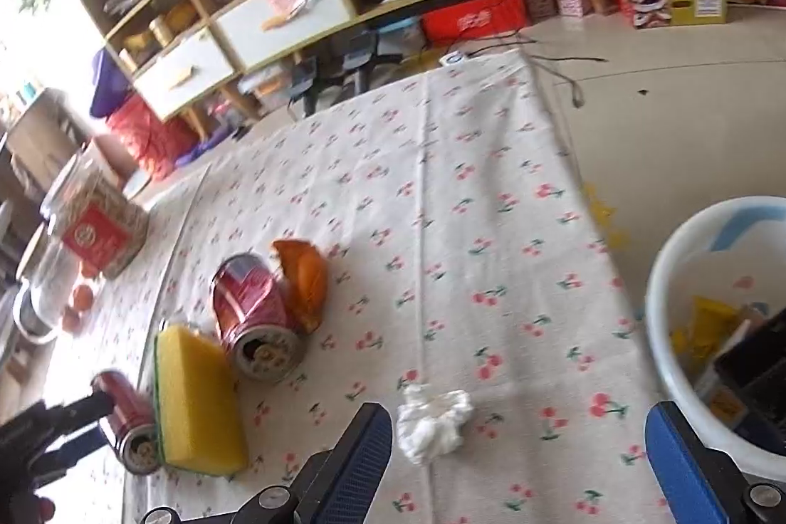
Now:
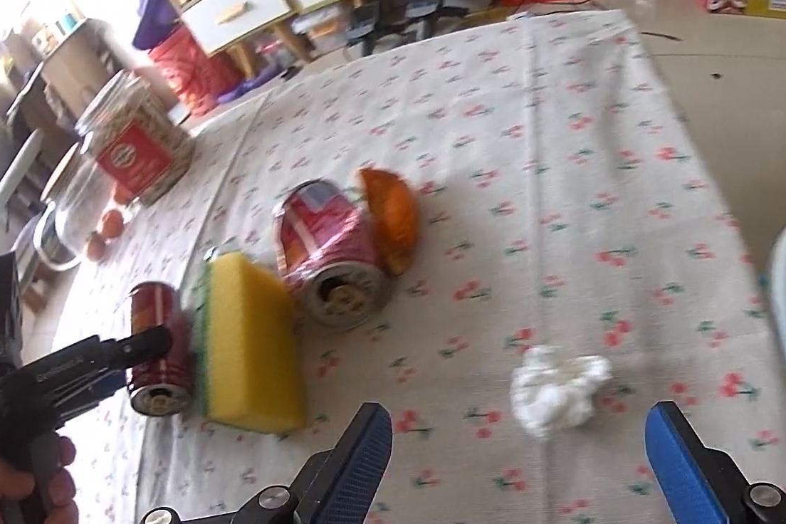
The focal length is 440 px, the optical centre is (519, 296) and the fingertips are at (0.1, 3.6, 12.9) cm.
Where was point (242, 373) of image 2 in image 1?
[187, 425]
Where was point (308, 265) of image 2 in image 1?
[235, 330]
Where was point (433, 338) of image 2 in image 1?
[340, 384]
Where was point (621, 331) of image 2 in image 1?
[492, 365]
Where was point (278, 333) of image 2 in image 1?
[217, 389]
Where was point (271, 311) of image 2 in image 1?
[210, 371]
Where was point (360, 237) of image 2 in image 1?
[274, 303]
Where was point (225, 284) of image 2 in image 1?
[169, 352]
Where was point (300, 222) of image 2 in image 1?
[228, 293]
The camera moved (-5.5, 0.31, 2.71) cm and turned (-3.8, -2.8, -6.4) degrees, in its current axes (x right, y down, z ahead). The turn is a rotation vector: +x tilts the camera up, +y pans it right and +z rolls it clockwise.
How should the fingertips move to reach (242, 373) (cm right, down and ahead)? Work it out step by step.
In image 1: (187, 425)
Lens distortion: too large to triangulate
Estimated depth: about 17.0 cm
Right of the camera: about -12.7 cm
Down from the camera: about 3.5 cm
From the fingertips = (right, down, depth) - fingertips = (-12.7, 3.5, 17.0) - (0.1, 3.6, 12.9) = (-12.8, -0.1, 4.1) cm
Between the fingers? no
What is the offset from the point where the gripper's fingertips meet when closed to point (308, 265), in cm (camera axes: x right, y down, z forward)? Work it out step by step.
In image 1: (235, 330)
Lens distortion: too large to triangulate
Estimated depth: about 21.6 cm
Right of the camera: about -11.3 cm
Down from the camera: about -1.7 cm
From the fingertips = (right, down, depth) - fingertips = (-11.3, -1.7, 21.6) - (0.1, 3.6, 12.9) = (-11.4, -5.3, 8.7) cm
Between the fingers? no
